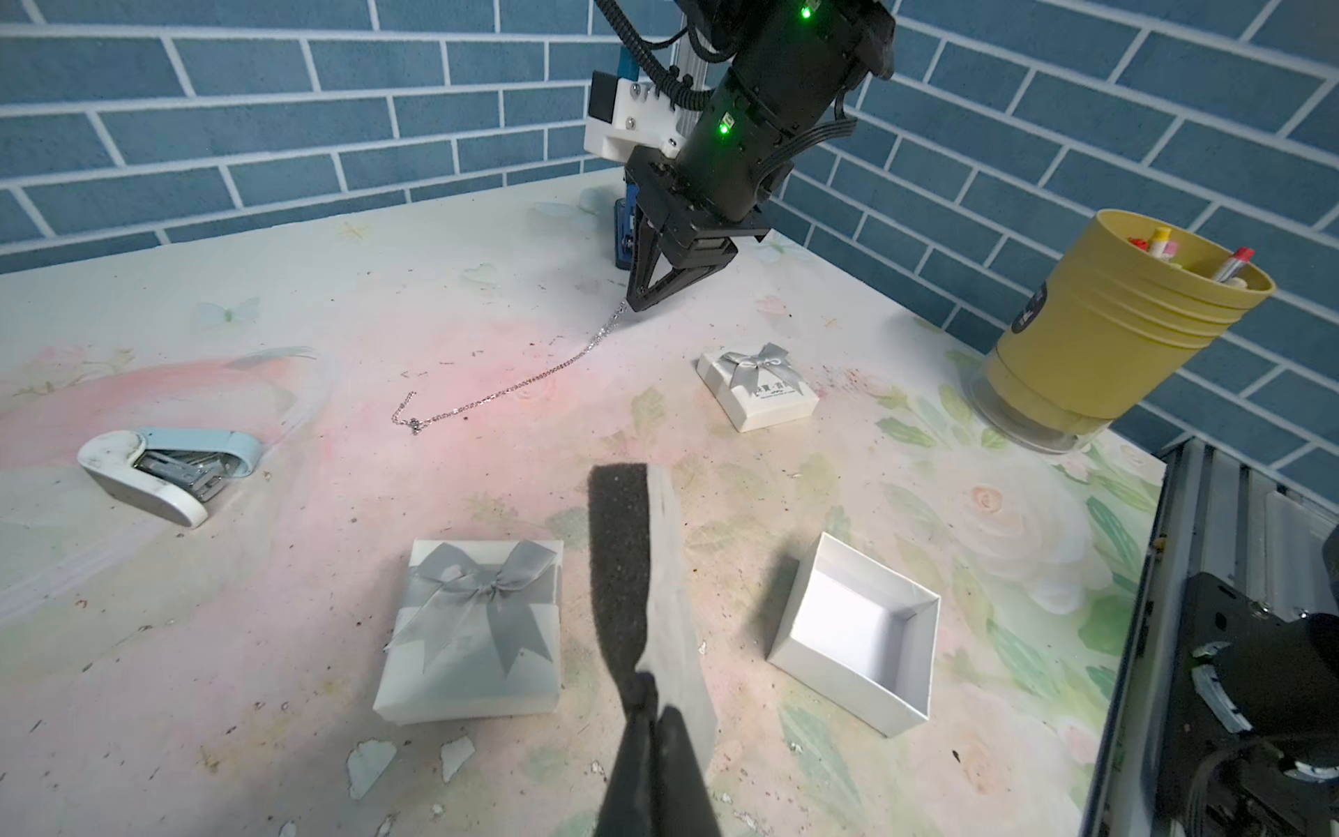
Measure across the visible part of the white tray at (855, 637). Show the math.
True span ~ 8.1 cm
Edges: (832, 700), (901, 574)
Apparent span = sqrt((901 - 832)**2 + (700 - 574)**2) = 144 px
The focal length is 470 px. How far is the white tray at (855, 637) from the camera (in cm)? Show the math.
Depth = focal length * true span / apparent span = 470 * 8.1 / 144 = 26.4 cm
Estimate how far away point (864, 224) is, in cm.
60.8
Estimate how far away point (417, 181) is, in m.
0.522
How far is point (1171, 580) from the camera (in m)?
0.349
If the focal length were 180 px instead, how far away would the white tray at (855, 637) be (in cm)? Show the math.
Depth = focal length * true span / apparent span = 180 * 8.1 / 144 = 10.1 cm
